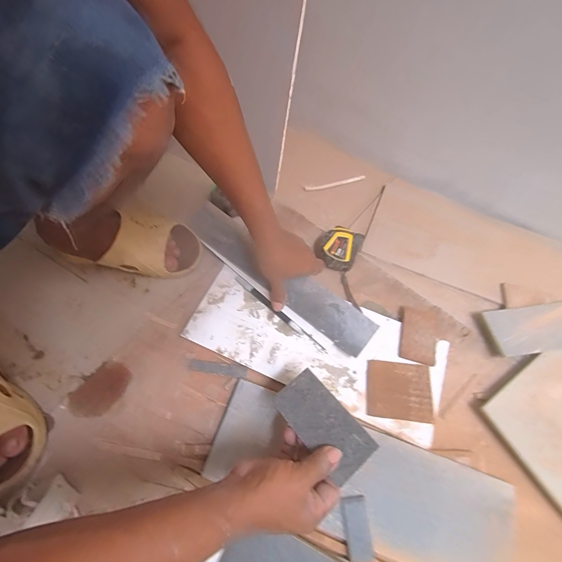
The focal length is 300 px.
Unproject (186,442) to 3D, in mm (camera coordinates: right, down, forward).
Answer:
(-131, 225, 419)

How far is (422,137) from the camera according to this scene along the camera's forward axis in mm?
546

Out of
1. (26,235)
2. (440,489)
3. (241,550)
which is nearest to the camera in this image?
(241,550)

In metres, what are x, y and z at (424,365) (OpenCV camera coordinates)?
(0.222, 0.131, 0.467)

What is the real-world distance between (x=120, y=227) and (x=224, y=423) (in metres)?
0.35

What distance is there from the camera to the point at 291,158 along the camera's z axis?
2.162 ft

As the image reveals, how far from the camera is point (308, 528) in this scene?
0.951 feet

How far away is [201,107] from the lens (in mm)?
300

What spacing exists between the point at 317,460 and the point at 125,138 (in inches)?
13.32

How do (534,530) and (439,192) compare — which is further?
(439,192)

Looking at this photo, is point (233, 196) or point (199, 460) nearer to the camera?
point (233, 196)

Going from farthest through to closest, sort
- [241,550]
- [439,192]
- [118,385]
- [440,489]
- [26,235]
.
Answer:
[439,192] > [26,235] > [118,385] > [440,489] > [241,550]

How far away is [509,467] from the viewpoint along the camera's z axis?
41.3 centimetres

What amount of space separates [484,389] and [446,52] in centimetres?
48.1

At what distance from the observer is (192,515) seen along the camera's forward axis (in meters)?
0.26

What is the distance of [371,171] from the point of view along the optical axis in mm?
674

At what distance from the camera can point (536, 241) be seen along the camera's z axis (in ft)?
1.98

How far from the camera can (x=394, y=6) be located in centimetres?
39.2

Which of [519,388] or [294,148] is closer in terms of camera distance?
[519,388]

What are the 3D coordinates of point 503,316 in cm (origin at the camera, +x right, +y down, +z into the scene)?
(37.3, 5.9, 50.5)

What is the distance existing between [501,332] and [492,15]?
42.2 centimetres

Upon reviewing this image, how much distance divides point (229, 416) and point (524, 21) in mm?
544

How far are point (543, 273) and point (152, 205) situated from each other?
74.9 cm
